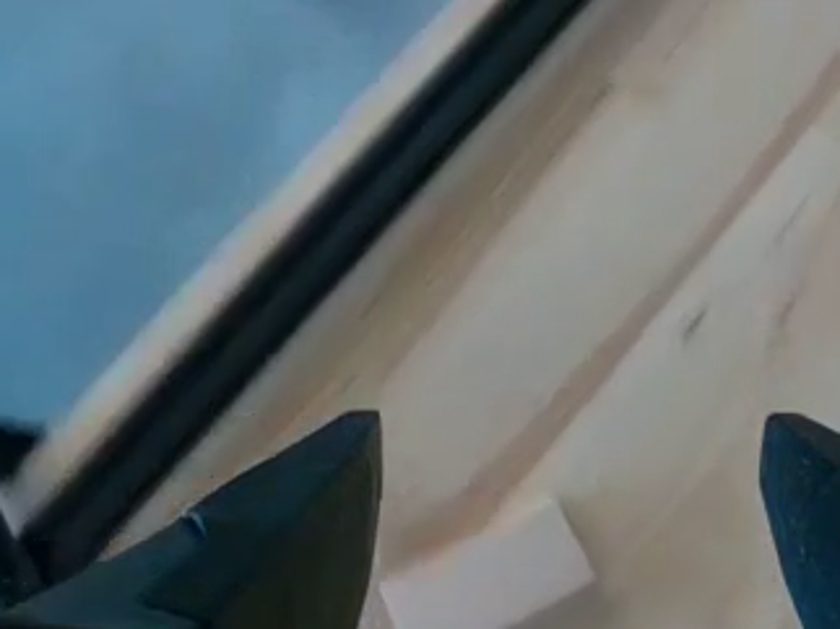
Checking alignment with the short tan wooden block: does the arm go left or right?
left

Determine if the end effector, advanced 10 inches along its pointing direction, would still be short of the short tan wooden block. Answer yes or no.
no

